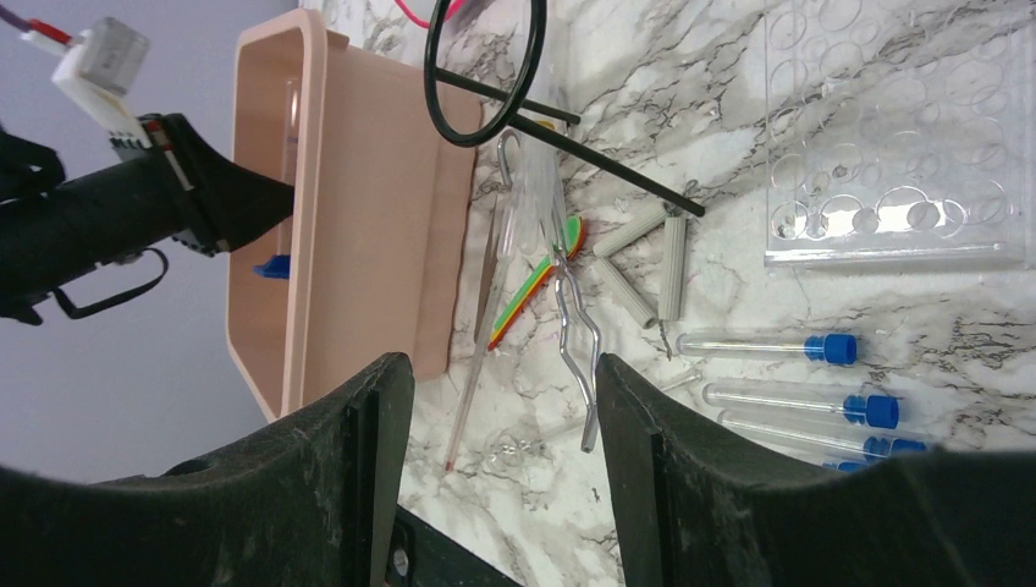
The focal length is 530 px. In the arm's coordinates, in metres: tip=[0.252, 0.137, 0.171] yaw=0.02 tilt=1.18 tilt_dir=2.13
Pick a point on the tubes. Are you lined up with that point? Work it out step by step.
Tubes: at (758, 347)
Spot straight below the gripper: (775, 343)
Offset right in the image ≈ -0.008 m
Offset up in the image ≈ -0.003 m
Image right, in the arm's axes = (cos(yaw), sin(yaw)) = (cos(0.02), sin(0.02)) = (1.000, 0.020)
Image up, in the arm's axes = (-sin(yaw), cos(yaw)) = (-0.020, 1.000)
Move = offset right · image right + offset up · image up = -0.008 · (1.000, 0.020) + (-0.003) · (-0.020, 1.000) = (-0.008, -0.003) m
New position = tip + move = (0.252, 0.137) + (-0.008, -0.003) = (0.244, 0.134) m
Distance to move = √((-0.008)² + (-0.003)²) = 0.009 m
Lined up (within 0.02 m)? 0.009 < 0.02, so yes
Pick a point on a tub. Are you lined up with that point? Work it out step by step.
Tub: at (367, 208)
Spot straight below the gripper: (775, 343)
Offset right in the image ≈ -0.232 m
Offset up in the image ≈ 0.091 m
Image right, in the arm's axes = (cos(yaw), sin(yaw)) = (cos(0.02), sin(0.02)) = (1.000, 0.020)
Image up, in the arm's axes = (-sin(yaw), cos(yaw)) = (-0.020, 1.000)
Move = offset right · image right + offset up · image up = -0.232 · (1.000, 0.020) + 0.091 · (-0.020, 1.000) = (-0.234, 0.086) m
New position = tip + move = (0.252, 0.137) + (-0.234, 0.086) = (0.018, 0.223) m
Distance to move = √((-0.234)² + 0.086²) = 0.249 m
Lined up (within 0.02 m)? 0.249 ≥ 0.02, so no
